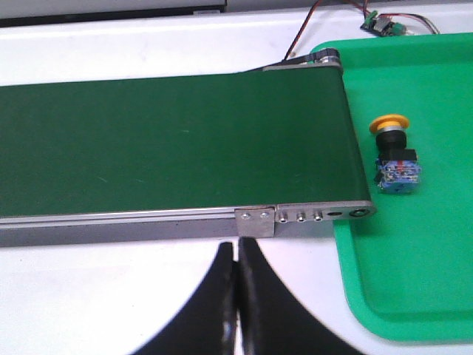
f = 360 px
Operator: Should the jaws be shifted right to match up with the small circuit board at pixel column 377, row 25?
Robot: yes
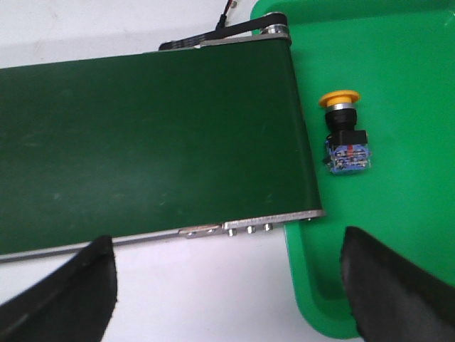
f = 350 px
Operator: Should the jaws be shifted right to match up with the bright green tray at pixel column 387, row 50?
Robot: yes
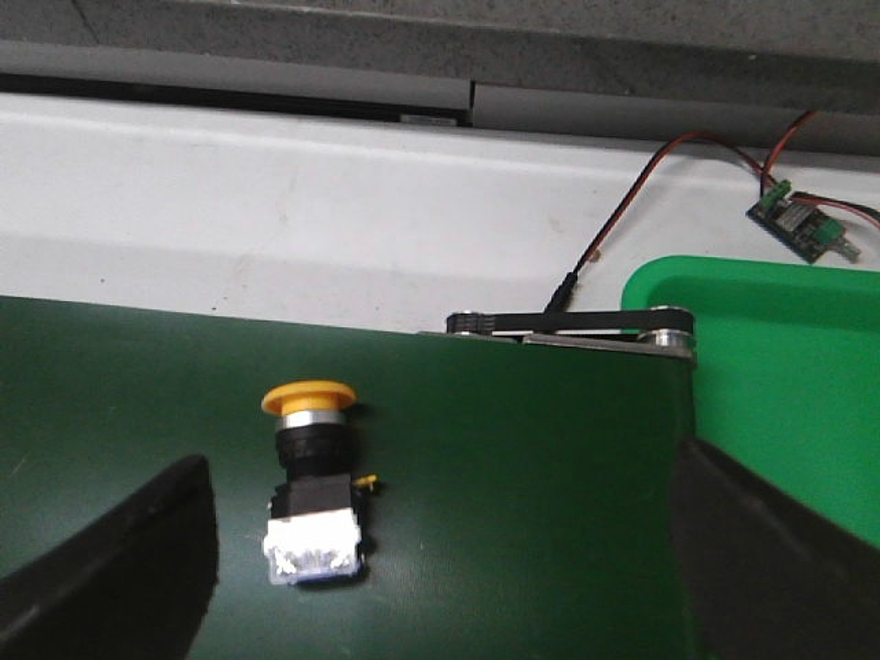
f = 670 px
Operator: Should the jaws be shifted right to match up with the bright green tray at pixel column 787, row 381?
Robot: yes
